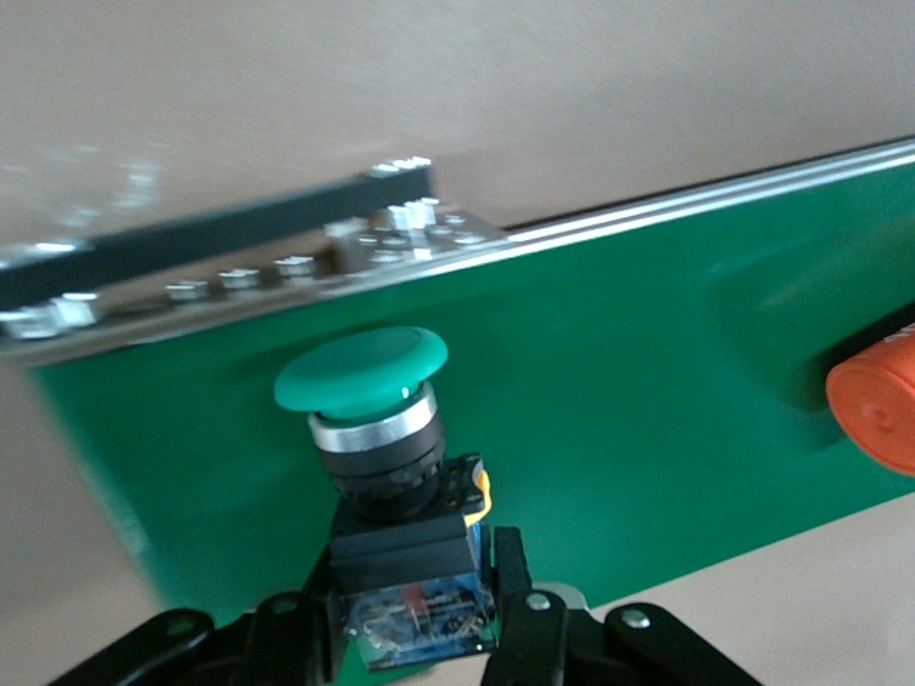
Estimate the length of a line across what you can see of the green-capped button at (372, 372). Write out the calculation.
Physical size ≈ 4.0 cm
Opposite edges: (273, 392), (448, 357)
Apparent size = sqrt((448 - 273)^2 + (392 - 357)^2) = 178 px
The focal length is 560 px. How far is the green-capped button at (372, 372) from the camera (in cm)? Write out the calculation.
Depth = focal length * physical size / apparent size = 560 * 4.0 / 178 = 12.6 cm
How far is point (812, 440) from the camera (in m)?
0.213
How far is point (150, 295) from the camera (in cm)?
14.8
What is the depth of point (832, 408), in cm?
20.4
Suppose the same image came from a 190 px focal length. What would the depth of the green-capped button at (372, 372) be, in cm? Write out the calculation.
Depth = focal length * physical size / apparent size = 190 * 4.0 / 178 = 4.3 cm
